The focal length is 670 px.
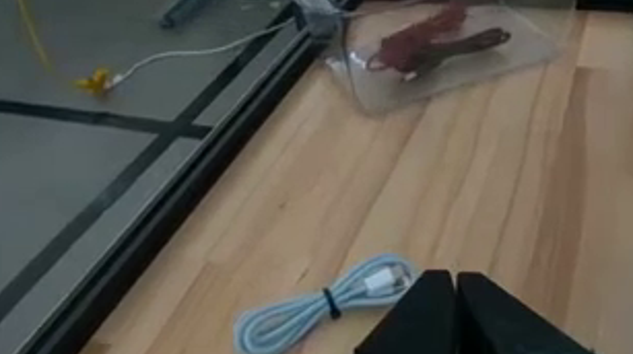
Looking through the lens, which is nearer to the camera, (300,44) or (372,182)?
(372,182)

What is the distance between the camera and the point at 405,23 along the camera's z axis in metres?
0.54

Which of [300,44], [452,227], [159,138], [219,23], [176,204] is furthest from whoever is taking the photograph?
[219,23]

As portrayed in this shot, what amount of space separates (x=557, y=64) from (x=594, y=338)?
30.9 centimetres

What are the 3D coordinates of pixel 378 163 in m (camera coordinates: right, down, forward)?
(0.050, -0.010, 0.521)

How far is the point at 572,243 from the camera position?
418 mm

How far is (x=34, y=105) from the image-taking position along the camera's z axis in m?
2.58

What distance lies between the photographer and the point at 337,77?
0.62 meters

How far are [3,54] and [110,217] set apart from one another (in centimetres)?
140.1

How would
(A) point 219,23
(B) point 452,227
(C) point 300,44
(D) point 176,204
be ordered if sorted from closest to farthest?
(B) point 452,227 < (D) point 176,204 < (C) point 300,44 < (A) point 219,23

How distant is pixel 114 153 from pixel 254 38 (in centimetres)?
82.4

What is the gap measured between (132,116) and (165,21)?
2.420 ft

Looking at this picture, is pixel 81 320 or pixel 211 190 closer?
pixel 81 320

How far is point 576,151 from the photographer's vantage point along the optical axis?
490mm

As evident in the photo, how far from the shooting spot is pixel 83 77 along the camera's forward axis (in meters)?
2.72

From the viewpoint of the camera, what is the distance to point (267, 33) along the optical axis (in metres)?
2.78

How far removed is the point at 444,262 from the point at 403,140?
0.468 feet

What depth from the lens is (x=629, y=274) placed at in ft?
1.28

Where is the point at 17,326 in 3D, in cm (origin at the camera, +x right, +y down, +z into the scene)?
(-70.5, 35.8, 168.1)

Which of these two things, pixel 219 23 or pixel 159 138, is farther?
pixel 219 23

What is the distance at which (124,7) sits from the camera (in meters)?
3.23

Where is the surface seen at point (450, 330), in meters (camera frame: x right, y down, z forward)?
(0.017, 0.019, 0.082)

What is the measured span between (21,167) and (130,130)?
1.152ft
